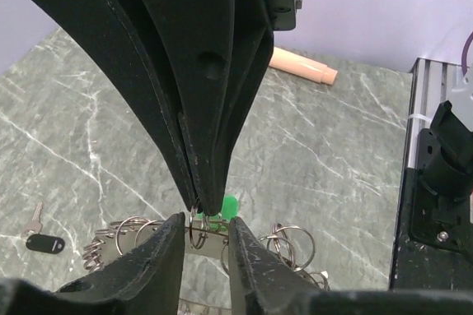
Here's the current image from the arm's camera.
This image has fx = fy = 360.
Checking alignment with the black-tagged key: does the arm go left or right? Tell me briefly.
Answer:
To line up with the black-tagged key, the gripper must shift left.
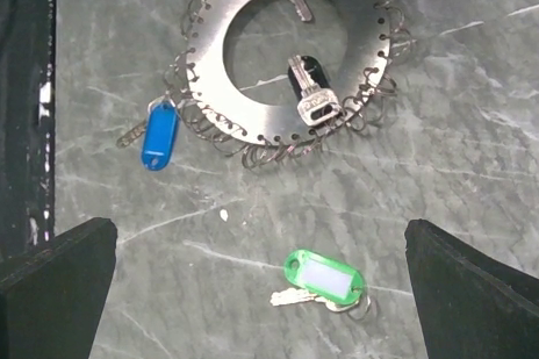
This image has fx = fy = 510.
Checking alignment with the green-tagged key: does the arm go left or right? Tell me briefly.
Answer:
To line up with the green-tagged key, the gripper must shift right.
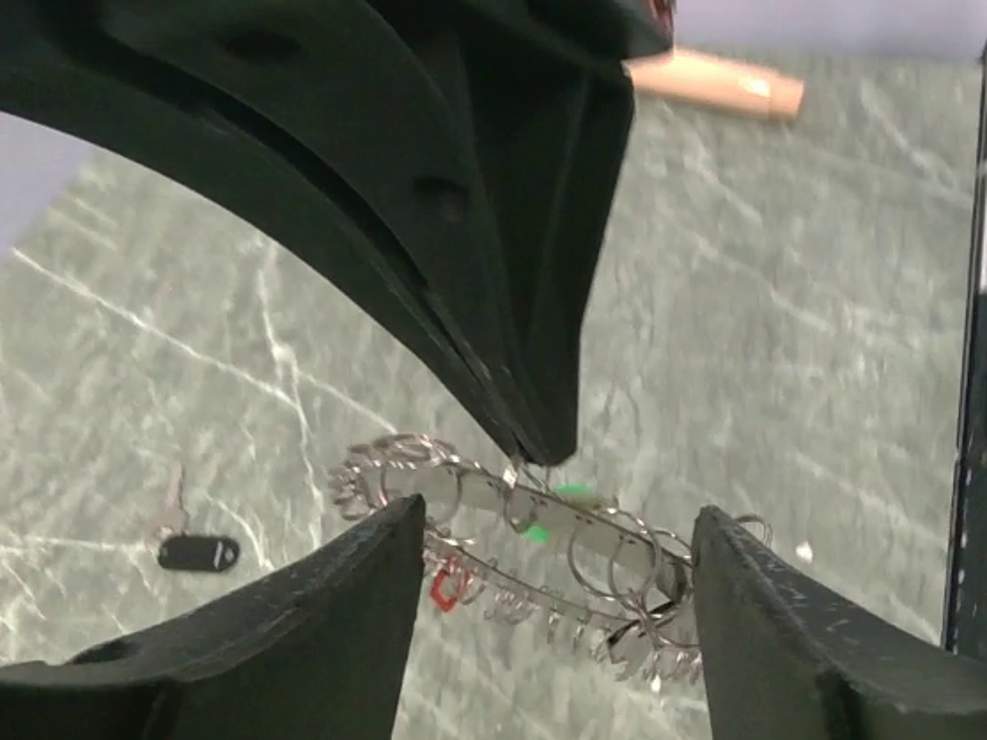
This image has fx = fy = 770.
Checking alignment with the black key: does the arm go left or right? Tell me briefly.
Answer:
To line up with the black key, the gripper must shift left.
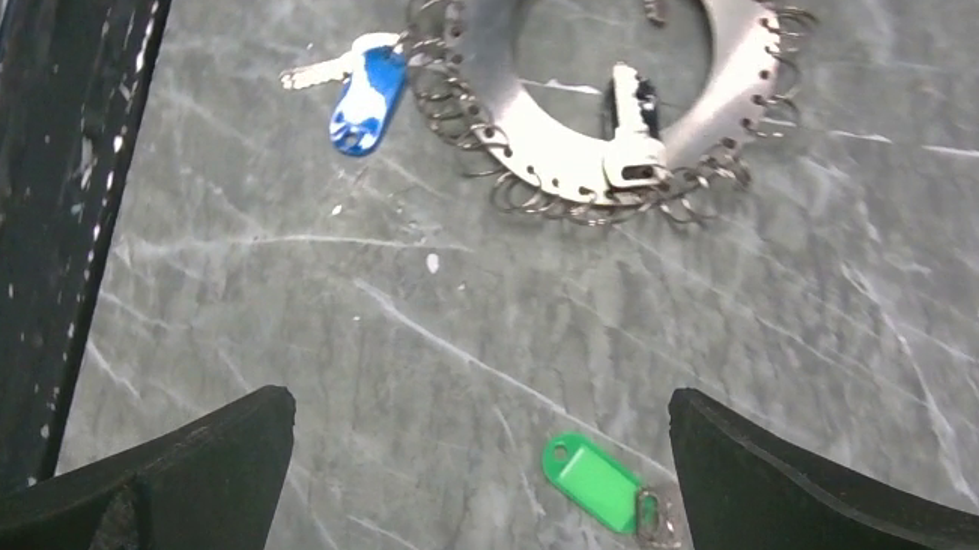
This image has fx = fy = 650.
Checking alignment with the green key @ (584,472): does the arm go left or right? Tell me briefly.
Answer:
To line up with the green key @ (584,472), the gripper must shift right.
